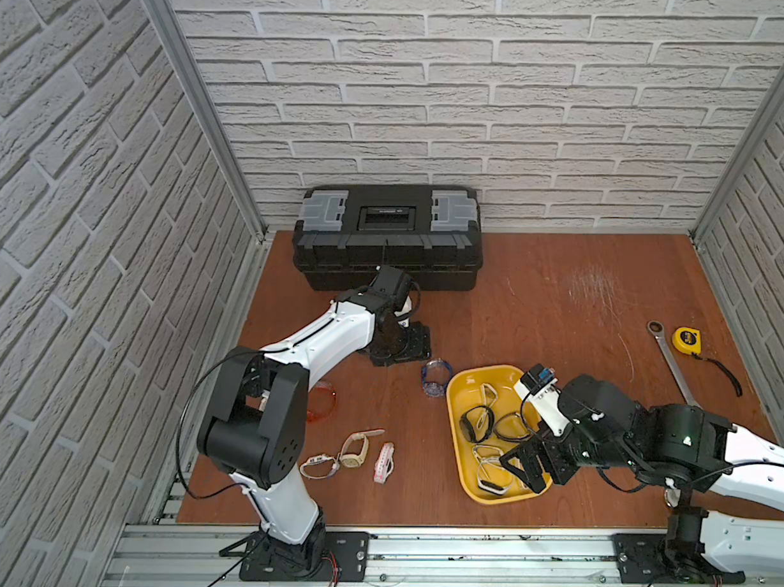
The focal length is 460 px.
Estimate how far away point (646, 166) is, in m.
1.122
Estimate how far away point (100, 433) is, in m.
0.717
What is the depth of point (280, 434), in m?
0.471
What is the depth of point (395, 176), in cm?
114.0
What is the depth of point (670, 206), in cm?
122.5
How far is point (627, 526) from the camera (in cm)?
79.9
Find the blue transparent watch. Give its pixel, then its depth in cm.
(436, 371), 97.1 cm
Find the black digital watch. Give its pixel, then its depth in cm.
(476, 422), 88.6 cm
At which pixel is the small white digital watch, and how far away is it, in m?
(319, 458), 0.833 m
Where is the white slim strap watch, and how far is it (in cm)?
(490, 396), 91.1 cm
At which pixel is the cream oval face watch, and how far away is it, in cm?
(484, 485), 81.4 cm
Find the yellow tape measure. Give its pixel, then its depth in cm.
(687, 341), 99.6 cm
